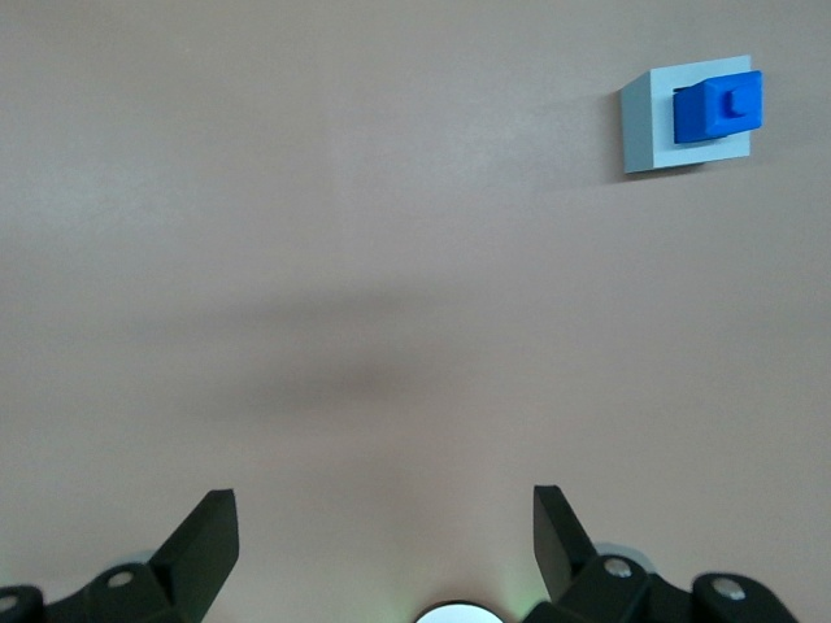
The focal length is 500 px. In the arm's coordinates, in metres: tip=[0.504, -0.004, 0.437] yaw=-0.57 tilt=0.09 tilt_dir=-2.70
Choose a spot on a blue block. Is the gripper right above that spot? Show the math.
Blue block: pixel (719, 107)
Where the gripper would land: (431, 282)
Error right in the picture ≈ 0.253 m
Error up in the picture ≈ 0.165 m
Picture right, in the arm's axes = (cos(yaw), sin(yaw)) = (cos(-0.57), sin(-0.57)) = (0.842, -0.540)
Picture up, in the arm's axes = (-sin(yaw), cos(yaw)) = (0.540, 0.842)
Move = error right × picture right + error up × picture up = 0.253 × (0.842, -0.540) + 0.165 × (0.540, 0.842) = (0.302, 0.002) m
New position = tip + move = (0.504, -0.004) + (0.302, 0.002) = (0.806, -0.002) m
Distance to move = √(0.302² + 0.002²) = 0.302 m
Lined up (within 0.02 m)? 0.302 ≥ 0.02, so no
